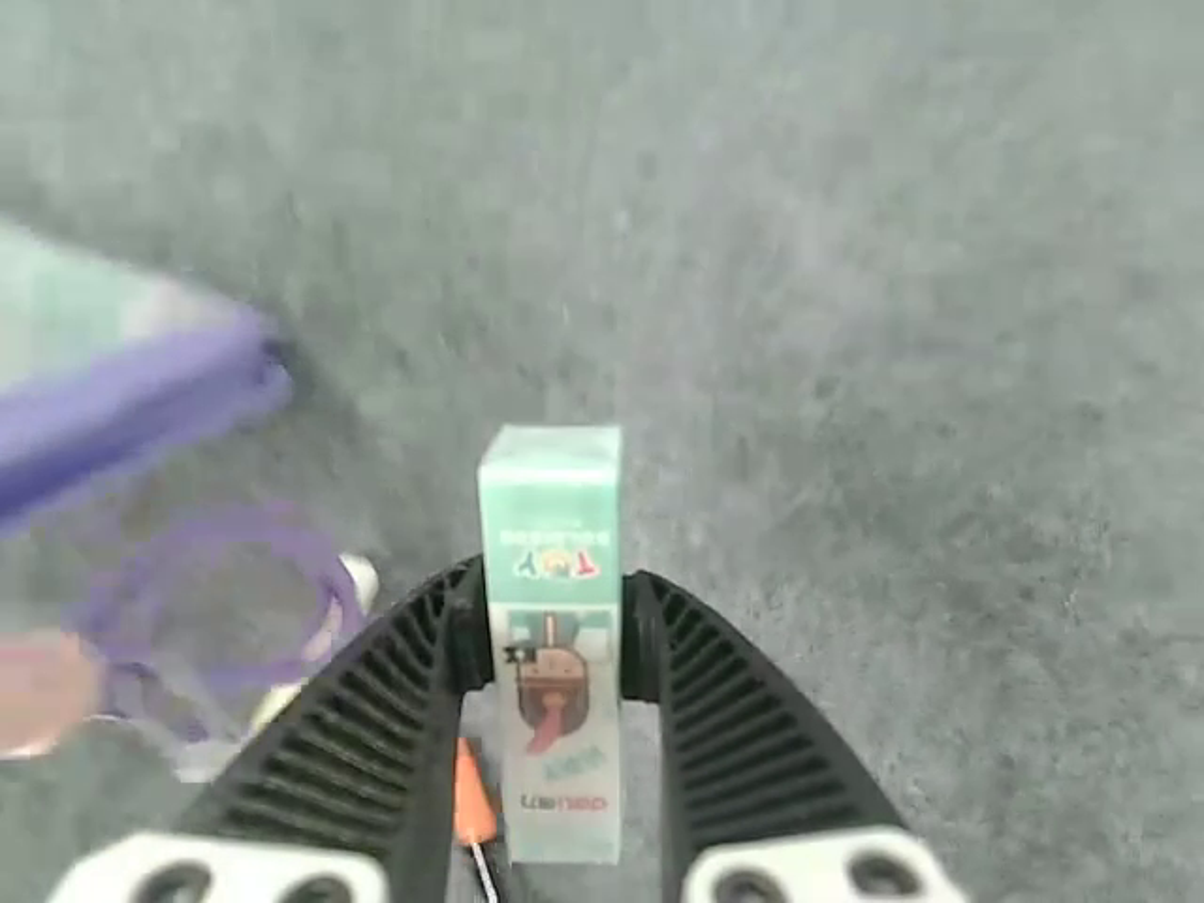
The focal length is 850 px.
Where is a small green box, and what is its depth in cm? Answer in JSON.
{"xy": [550, 478], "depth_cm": 11.3}
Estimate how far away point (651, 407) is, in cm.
25.4
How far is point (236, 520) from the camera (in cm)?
23.9
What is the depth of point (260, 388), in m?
0.240
